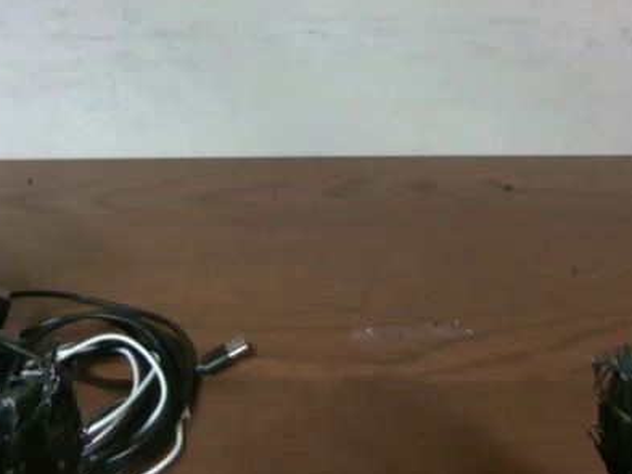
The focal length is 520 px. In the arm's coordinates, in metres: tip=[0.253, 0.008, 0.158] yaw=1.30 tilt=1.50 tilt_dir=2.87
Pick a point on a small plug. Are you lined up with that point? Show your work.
Small plug: at (225, 354)
Going straight down, the gripper lands: below the picture
Offset right in the picture ≈ -0.071 m
Offset up in the picture ≈ 0.184 m
Picture right, in the arm's axes = (cos(yaw), sin(yaw)) = (cos(1.30), sin(1.30)) = (0.267, 0.964)
Picture up, in the arm's axes = (-sin(yaw), cos(yaw)) = (-0.964, 0.267)
Move = offset right * picture right + offset up * picture up = -0.071 * (0.267, 0.964) + 0.184 * (-0.964, 0.267) = (-0.196, -0.019) m
Goal = tip + move = (0.253, 0.008) + (-0.196, -0.019) = (0.057, -0.011) m
Length of the move = sqrt((-0.196)^2 + (-0.019)^2) = 0.197 m
Lined up (within 0.02 m)? 0.197 >= 0.02, so no
